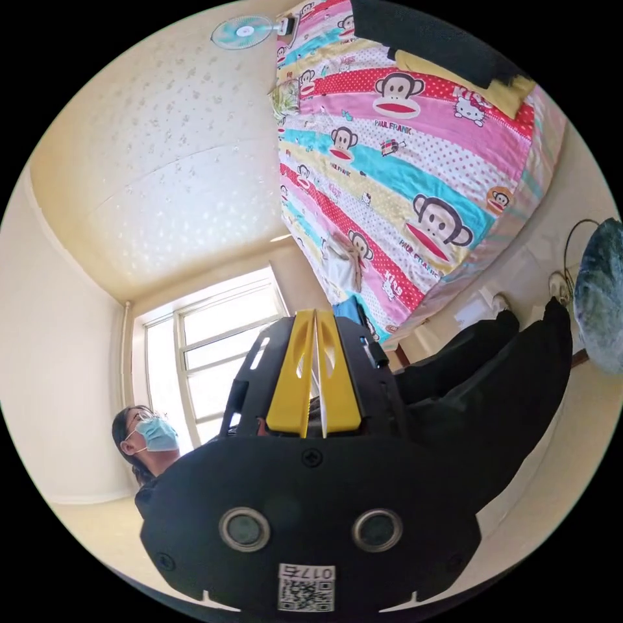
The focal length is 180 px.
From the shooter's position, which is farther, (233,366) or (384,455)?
(233,366)

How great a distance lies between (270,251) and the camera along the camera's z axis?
2240mm

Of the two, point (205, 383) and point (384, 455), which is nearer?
point (384, 455)

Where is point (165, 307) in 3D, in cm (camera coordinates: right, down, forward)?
(-192.4, -13.9, 196.2)

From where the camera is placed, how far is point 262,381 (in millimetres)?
73

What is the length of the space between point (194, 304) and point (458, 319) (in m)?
2.808

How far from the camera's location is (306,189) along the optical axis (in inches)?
43.32

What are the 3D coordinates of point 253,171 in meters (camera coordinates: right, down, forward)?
(-0.532, -1.381, 1.321)

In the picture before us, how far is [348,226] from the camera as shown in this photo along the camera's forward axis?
0.826 m

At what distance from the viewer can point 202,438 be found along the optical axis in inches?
59.36

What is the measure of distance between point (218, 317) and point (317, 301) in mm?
1267

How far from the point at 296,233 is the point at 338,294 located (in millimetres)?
862

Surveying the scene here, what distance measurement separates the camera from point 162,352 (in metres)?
1.896

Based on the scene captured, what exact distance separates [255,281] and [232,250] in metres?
0.490

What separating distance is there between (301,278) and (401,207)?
5.376 feet

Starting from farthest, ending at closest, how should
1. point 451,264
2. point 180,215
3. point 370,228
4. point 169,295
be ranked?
point 169,295 → point 180,215 → point 370,228 → point 451,264

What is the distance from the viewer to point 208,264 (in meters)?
2.058

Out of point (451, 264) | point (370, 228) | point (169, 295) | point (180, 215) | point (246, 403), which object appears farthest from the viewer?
point (169, 295)

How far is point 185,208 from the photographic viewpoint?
132.6cm

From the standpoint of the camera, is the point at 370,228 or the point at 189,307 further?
the point at 189,307

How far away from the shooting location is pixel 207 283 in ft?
6.692

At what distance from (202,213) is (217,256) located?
2.056 feet

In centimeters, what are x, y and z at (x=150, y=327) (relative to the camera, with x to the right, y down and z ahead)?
(-232.5, 13.1, 202.0)
